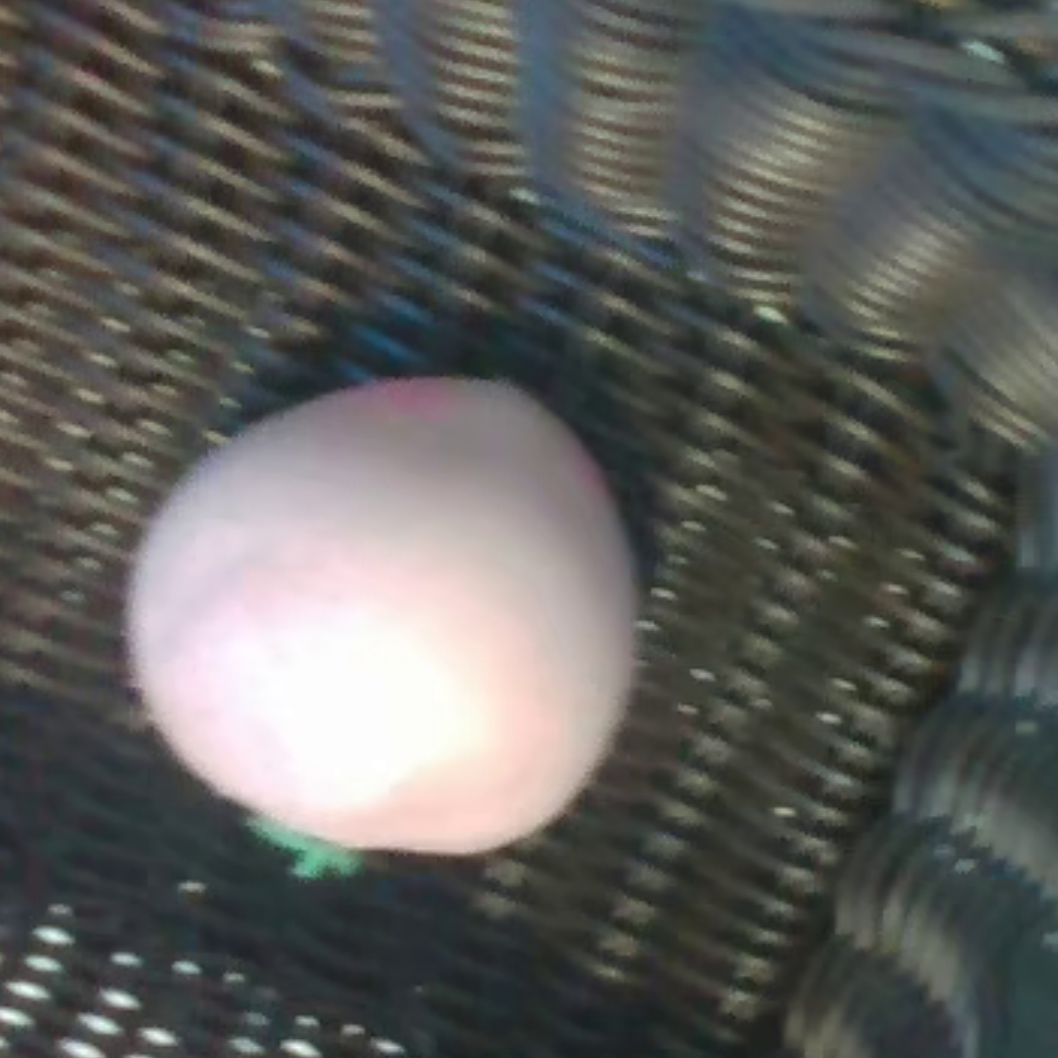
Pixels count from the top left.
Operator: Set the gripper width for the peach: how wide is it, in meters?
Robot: 0.066 m
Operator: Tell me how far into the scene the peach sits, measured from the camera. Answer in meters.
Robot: 0.189 m
